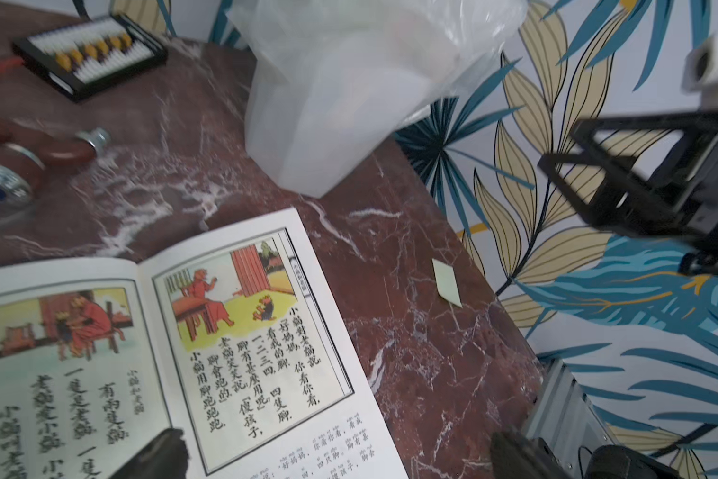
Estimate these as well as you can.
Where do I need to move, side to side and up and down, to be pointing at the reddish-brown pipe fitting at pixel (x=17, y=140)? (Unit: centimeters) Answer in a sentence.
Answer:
To point right at the reddish-brown pipe fitting at pixel (x=17, y=140), I need to shift 26.6 cm left and 5.2 cm up.
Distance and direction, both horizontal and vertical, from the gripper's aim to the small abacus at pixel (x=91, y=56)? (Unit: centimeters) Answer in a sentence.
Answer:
Getting the TCP in line with the small abacus at pixel (x=91, y=56) takes 26.8 cm left and 11.7 cm up.
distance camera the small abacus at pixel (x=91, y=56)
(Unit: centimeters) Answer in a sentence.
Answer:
In camera coordinates, the small abacus at pixel (x=91, y=56) has a depth of 34.6 cm.
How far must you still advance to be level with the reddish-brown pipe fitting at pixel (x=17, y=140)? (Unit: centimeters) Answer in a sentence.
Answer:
The forward offset of the reddish-brown pipe fitting at pixel (x=17, y=140) from the gripper's fingertips along the approach axis is 21.5 cm.
